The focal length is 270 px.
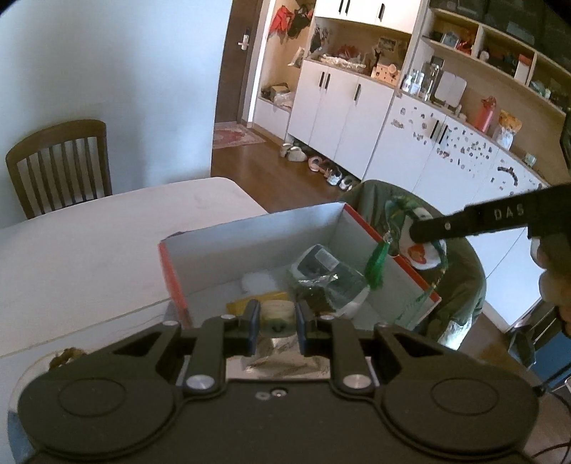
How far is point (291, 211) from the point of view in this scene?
1.076 feet

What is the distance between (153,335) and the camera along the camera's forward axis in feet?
0.267

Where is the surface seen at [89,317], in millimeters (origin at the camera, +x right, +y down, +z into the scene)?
(-248, 97, 262)

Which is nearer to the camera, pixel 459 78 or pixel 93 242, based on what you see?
pixel 93 242

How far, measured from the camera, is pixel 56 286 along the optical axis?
274 mm

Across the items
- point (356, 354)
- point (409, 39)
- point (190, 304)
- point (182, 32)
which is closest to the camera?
point (356, 354)

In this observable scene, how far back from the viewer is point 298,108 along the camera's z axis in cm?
213.2

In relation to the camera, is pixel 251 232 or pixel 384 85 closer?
pixel 251 232

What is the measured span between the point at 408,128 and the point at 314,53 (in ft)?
3.716

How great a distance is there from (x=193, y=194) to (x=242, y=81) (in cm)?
259.1

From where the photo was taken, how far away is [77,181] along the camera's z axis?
2.557ft

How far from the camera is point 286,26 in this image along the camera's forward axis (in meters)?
2.000

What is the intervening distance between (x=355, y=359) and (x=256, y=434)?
38 millimetres

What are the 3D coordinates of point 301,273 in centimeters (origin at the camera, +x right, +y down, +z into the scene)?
(2.6, 4.3, 35.1)

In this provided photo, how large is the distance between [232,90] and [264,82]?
0.370 metres

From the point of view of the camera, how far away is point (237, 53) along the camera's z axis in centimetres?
220.0

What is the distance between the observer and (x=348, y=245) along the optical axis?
383 millimetres

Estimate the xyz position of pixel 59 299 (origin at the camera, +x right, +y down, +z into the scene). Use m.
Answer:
(-0.309, 0.080, 0.262)

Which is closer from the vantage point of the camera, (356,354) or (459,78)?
(356,354)

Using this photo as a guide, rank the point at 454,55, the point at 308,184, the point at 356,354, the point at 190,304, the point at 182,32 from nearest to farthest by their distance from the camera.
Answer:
the point at 356,354, the point at 190,304, the point at 182,32, the point at 454,55, the point at 308,184

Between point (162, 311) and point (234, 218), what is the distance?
21.7cm

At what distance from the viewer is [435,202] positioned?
4.818 ft

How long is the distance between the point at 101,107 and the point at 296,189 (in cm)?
148.3
